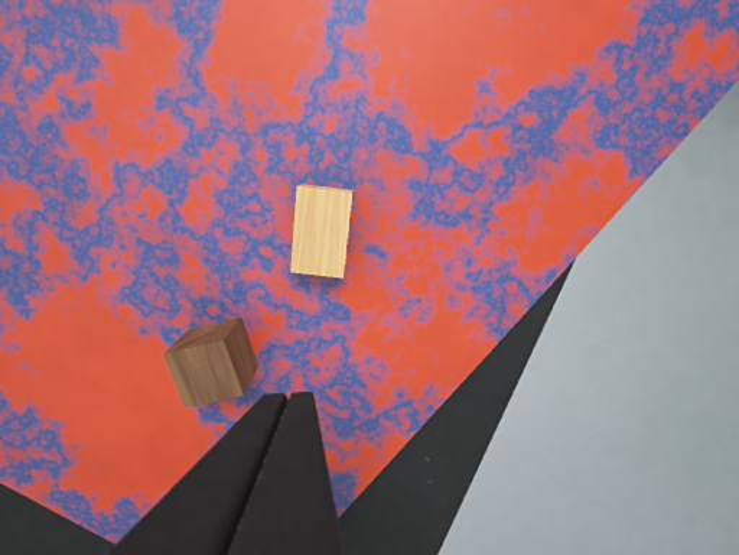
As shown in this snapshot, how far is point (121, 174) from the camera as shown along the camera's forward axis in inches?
9.91

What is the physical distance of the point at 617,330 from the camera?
123.0cm

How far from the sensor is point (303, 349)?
11.14 inches

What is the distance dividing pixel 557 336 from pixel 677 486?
0.699m

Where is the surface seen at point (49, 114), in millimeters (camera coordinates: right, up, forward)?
(-183, 93, 243)

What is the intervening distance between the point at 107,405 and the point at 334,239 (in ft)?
0.664

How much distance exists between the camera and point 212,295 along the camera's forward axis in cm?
27.2

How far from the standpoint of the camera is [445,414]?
298 mm

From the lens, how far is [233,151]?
24.8 centimetres

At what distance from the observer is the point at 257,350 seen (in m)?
0.283

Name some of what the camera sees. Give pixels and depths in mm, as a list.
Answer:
- block (321, 230): 240 mm

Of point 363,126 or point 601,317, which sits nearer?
point 363,126

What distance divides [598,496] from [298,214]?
1587 millimetres

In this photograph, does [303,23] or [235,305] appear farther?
[235,305]

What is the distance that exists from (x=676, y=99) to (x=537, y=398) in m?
1.195

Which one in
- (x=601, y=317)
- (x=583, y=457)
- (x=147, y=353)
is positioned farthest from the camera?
(x=583, y=457)

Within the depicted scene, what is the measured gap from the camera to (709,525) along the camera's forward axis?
142.3 centimetres

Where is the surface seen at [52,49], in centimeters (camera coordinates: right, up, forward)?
(-17.5, 12.6, 23.4)
